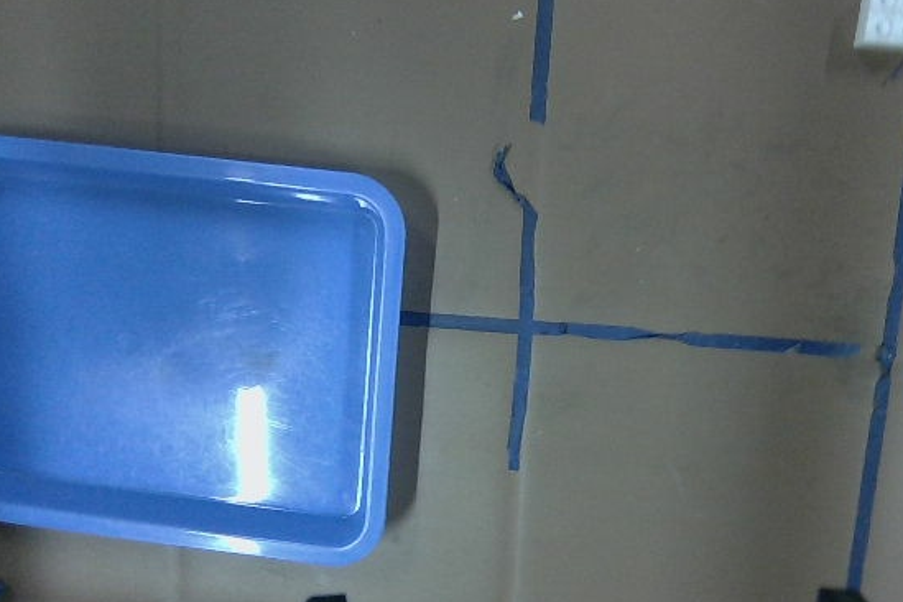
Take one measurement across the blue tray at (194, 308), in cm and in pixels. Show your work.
Actual size ≈ 26.9 cm
Edges: (167, 544), (204, 159)
Apparent size = √((204 - 167)² + (544 - 159)²) = 387 px
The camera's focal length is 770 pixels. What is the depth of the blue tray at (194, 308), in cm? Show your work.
Depth = focal length · actual size / apparent size = 770 · 26.9 / 387 = 53.5 cm
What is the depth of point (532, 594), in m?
0.56
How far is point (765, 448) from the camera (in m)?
0.53
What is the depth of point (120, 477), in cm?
56.2
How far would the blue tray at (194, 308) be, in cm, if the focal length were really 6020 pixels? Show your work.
Depth = focal length · actual size / apparent size = 6020 · 26.9 / 387 = 418.4 cm
